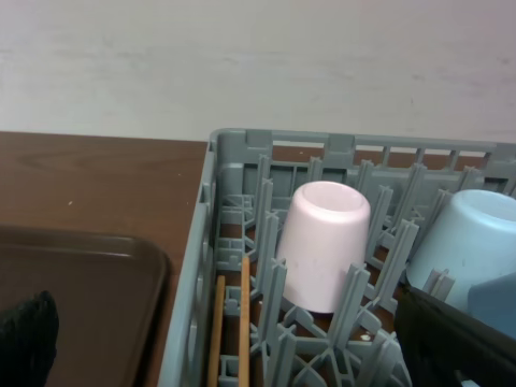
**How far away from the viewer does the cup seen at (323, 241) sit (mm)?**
approx. 243 mm

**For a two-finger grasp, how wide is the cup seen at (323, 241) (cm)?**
approx. 6.0 cm

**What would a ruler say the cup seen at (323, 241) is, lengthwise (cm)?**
approx. 9.8 cm

